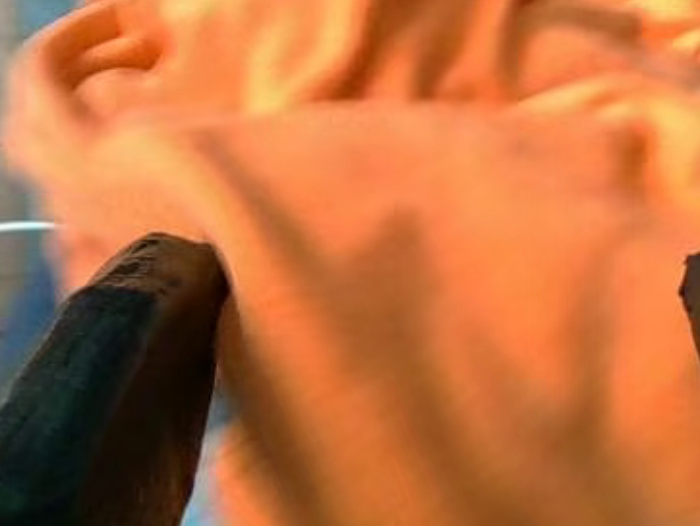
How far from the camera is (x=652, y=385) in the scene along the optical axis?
10.1 cm

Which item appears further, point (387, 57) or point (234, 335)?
point (387, 57)

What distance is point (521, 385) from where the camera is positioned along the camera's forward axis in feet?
0.324

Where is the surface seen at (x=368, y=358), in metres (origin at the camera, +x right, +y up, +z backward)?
(0.002, -0.011, -0.094)

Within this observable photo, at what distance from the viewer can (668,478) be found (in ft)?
0.318

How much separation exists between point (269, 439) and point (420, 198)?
0.041 meters

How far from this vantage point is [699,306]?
9.4 centimetres

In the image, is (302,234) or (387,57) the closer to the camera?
(302,234)

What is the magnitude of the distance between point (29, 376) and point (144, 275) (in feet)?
0.059

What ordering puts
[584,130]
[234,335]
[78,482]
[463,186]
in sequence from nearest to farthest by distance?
[78,482], [234,335], [463,186], [584,130]

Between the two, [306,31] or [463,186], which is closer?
[463,186]

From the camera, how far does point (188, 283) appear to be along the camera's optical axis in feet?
0.278

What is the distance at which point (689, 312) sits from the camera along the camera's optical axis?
3.72 inches

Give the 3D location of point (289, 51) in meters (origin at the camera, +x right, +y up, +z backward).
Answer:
(-0.012, 0.041, -0.149)

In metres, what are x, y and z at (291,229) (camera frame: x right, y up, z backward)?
(-0.007, 0.004, -0.100)

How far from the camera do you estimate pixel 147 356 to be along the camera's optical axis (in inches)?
2.88

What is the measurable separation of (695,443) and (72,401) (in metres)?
0.074

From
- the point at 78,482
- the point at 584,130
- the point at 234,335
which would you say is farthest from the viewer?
the point at 584,130

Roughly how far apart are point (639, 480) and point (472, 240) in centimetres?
3.8

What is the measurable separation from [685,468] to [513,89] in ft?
0.313

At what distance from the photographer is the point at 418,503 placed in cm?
9.0

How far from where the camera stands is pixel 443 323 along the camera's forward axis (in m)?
0.101

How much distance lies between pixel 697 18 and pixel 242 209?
0.644 feet
